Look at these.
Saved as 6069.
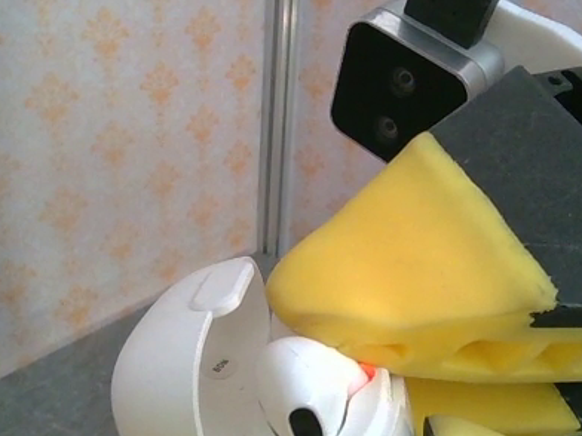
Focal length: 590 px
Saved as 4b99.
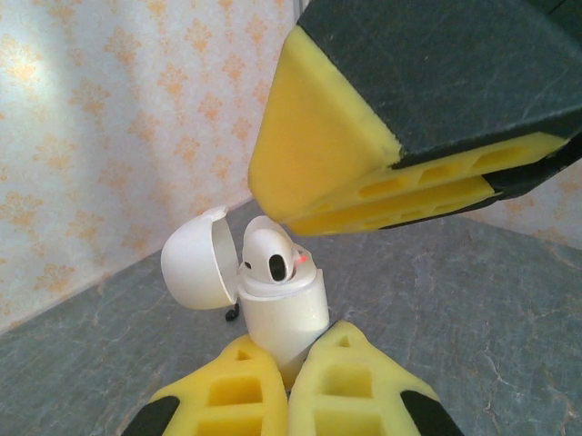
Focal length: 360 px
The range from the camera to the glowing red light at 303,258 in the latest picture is 8.2 centimetres.
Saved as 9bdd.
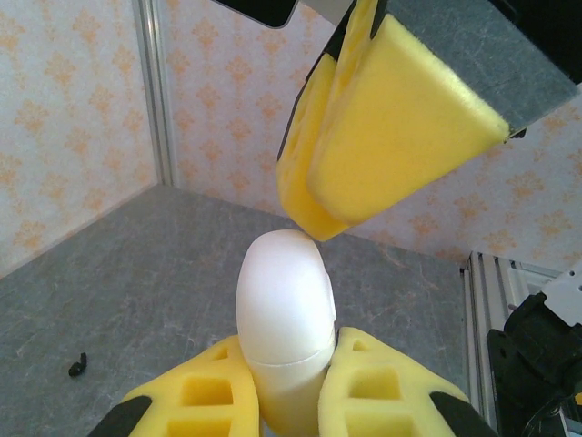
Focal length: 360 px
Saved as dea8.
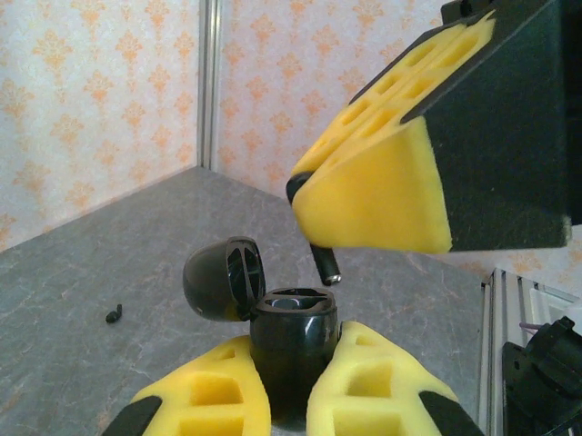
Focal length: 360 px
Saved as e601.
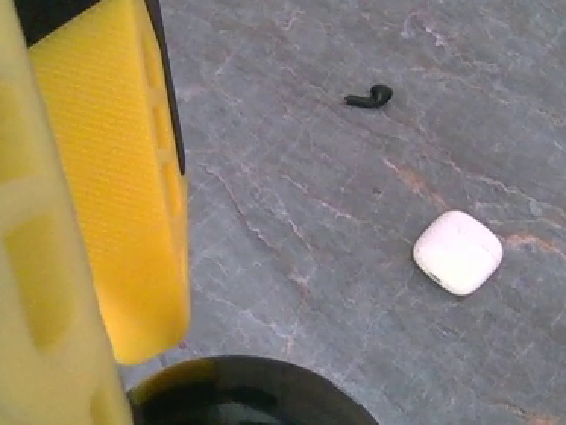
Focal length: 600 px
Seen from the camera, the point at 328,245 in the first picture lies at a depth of 8.8 centimetres.
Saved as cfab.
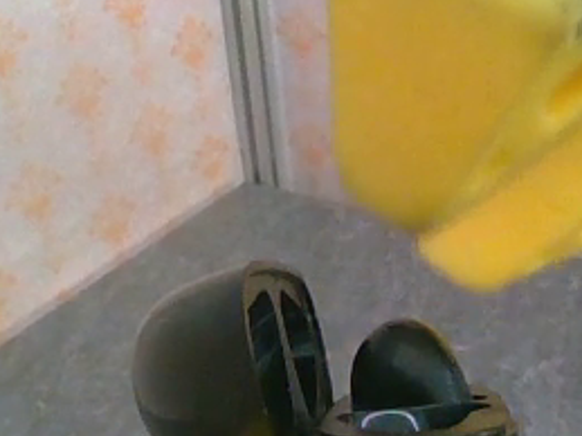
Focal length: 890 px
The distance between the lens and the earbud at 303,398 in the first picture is 6.9 centimetres.
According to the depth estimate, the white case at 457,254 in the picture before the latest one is 35.3 centimetres from the camera.
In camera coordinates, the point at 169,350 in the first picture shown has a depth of 7.4 centimetres.
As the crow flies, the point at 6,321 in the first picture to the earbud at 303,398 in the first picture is 67.0 centimetres.
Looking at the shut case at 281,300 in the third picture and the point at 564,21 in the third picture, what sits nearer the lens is the shut case at 281,300 in the third picture.
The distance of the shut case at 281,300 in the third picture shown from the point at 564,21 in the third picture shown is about 10.3 centimetres.
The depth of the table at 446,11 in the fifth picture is 46.5 centimetres.
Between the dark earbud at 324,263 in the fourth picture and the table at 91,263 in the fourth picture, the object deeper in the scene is the table.
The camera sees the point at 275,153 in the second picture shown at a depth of 7.8 centimetres.
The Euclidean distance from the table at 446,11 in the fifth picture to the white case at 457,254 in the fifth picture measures 21.1 centimetres.
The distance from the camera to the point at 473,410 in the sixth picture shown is 8.4 centimetres.
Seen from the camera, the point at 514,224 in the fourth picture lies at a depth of 8.6 centimetres.
